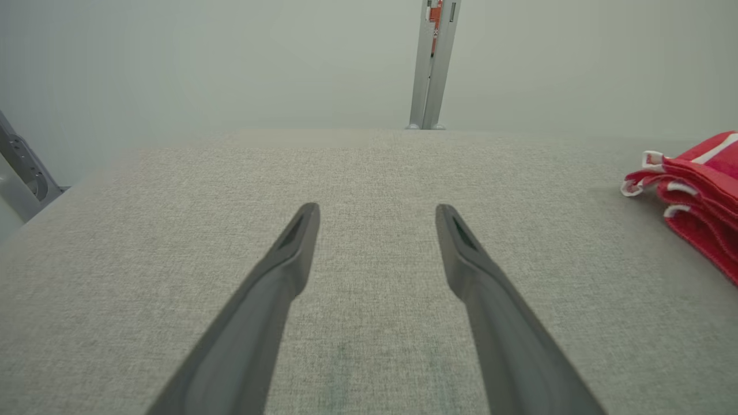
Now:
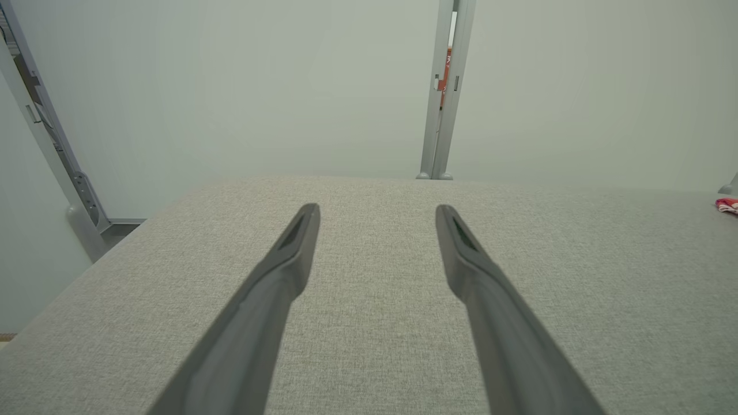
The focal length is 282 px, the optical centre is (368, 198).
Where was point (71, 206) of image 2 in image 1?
[1, 176]
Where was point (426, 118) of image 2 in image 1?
[417, 57]
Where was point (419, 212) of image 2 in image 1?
[410, 170]
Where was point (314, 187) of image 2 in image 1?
[279, 140]
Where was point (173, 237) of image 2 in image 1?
[87, 212]
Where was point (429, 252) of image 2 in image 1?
[424, 224]
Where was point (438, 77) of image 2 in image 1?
[430, 5]
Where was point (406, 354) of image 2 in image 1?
[395, 380]
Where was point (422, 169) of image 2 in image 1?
[411, 119]
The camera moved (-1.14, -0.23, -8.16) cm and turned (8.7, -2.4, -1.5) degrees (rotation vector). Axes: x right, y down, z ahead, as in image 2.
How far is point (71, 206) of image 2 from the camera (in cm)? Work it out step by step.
Match in image 1: (1, 176)
Lens distortion: too large to triangulate
Depth by eye ~ 58.9 cm
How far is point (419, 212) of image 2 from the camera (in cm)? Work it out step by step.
Match in image 1: (410, 170)
Lens distortion: small
Without the rotation = (410, 170) rotated by (-8.7, 2.4, 1.5) degrees = (422, 214)
Parallax in x = 422 - 419 = 3 px, too small to triangulate
Depth by eye ~ 36.5 cm
